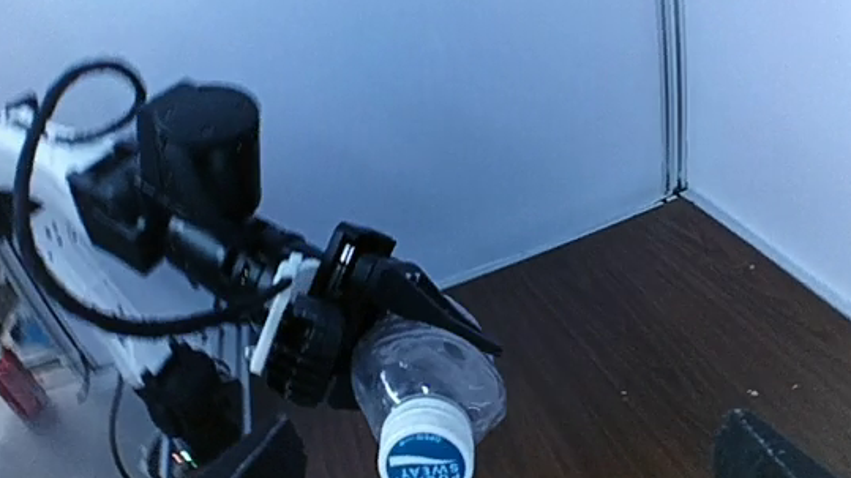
Question: gripper close to the bottle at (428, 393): should it move right or left to back off?
1) right
2) left
Answer: 1

Question: To come in line with the stationary gripper, must the cap at (425, 440) move to the left?
1) Yes
2) No
Answer: 2

